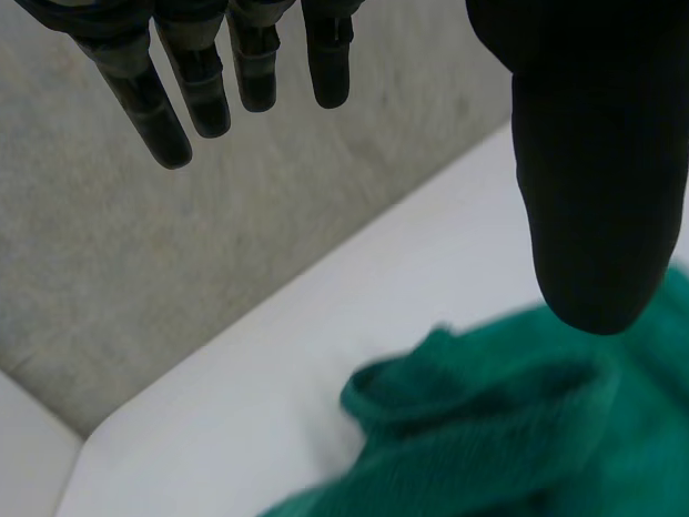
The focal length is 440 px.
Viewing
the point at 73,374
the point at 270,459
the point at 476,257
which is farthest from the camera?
the point at 73,374

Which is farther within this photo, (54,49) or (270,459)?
(54,49)

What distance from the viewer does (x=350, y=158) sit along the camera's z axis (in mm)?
675

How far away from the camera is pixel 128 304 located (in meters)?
0.622

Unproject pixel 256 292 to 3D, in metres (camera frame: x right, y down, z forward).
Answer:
(-0.136, 0.053, 0.675)

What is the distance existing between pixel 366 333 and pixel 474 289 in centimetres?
11.9

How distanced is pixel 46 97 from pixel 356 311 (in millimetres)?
467

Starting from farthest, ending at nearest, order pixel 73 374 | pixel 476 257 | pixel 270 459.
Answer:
pixel 73 374, pixel 476 257, pixel 270 459

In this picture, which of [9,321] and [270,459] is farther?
[9,321]

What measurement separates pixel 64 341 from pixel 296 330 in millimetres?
342

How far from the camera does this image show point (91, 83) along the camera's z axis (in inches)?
21.50

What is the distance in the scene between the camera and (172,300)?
639 mm

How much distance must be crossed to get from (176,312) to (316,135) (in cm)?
33.6

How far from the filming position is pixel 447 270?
479 millimetres

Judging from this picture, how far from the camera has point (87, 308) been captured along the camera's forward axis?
1.988ft

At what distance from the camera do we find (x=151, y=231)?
609mm

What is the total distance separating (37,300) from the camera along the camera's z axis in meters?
0.584

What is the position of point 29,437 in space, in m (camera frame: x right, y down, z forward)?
(-0.397, 0.226, 0.540)

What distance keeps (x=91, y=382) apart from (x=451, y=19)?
2.531 ft

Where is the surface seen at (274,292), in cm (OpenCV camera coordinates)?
(-10.9, 5.3, 68.2)

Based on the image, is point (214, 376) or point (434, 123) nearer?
point (214, 376)

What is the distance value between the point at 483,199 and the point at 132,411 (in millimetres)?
569

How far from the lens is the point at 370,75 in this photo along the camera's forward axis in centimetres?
65.6
